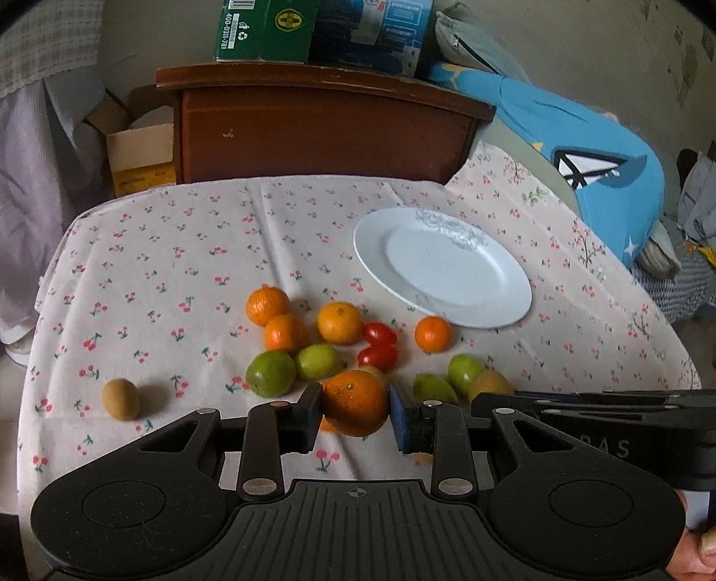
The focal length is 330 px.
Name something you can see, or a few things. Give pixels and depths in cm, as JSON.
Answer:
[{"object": "blue cushion", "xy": [595, 165], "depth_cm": 30.2}, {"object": "cardboard box", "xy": [138, 156], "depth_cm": 41.8}, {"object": "cherry-print cloth", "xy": [178, 250], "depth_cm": 29.1}, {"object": "brown wooden cabinet", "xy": [322, 130], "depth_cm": 40.0}, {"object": "lone kiwi", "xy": [120, 398], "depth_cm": 15.5}]

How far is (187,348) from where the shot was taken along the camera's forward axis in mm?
216

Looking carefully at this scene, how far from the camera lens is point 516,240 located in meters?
0.428

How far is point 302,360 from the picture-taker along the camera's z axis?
8.37 inches

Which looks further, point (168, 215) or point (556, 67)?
point (556, 67)

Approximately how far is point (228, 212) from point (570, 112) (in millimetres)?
450

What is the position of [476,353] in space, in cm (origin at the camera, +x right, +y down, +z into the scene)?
(9.8, 3.7, 26.5)

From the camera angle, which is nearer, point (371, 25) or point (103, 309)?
point (103, 309)

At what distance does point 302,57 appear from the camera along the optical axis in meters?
0.310

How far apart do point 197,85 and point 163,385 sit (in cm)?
33.1

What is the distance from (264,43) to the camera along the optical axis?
283 mm

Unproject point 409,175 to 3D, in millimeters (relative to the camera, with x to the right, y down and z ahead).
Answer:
(80, -214, 500)

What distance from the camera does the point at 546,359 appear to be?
27.5cm

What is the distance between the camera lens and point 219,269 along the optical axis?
0.928ft

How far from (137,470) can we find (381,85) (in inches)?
17.92

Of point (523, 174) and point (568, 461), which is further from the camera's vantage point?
point (523, 174)

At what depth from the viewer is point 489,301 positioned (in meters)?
0.316

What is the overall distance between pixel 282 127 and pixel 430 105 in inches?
8.21
